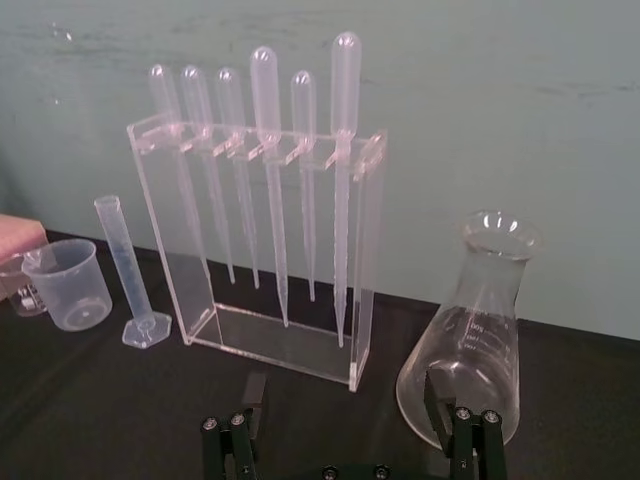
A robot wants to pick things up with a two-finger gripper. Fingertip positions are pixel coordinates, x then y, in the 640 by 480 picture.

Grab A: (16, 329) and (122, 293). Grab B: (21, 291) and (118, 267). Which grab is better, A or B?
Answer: B

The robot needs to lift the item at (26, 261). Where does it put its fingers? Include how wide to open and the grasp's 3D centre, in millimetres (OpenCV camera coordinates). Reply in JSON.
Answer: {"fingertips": [[21, 302], [117, 266]], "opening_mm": 79, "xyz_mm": [-228, 33, 354]}

